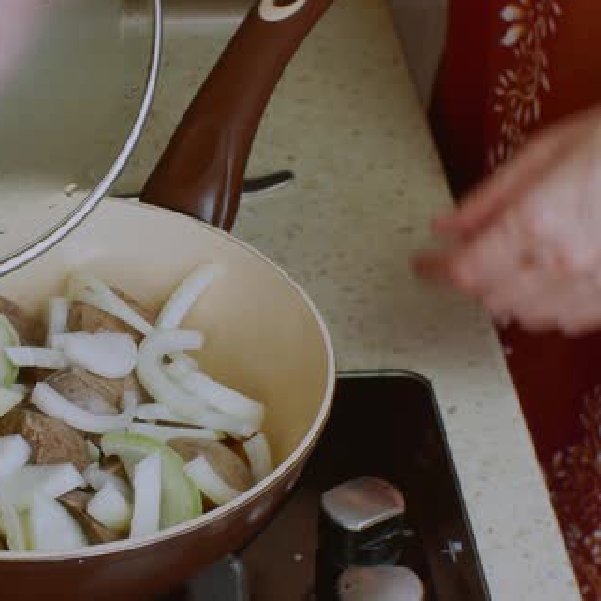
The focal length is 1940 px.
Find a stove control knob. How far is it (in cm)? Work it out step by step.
Location: (362, 523)
Edge pixels: (345, 568), (381, 480)
Span in pixels = √((381 − 345)² + (568 − 480)²) = 95 px
Actual span ≈ 3.9 cm
Depth = focal length × actual span / span in pixels = 1940 × 3.9 / 95 = 79.6 cm
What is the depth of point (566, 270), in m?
0.673
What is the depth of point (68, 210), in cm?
81.3
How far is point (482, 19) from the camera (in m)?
1.030
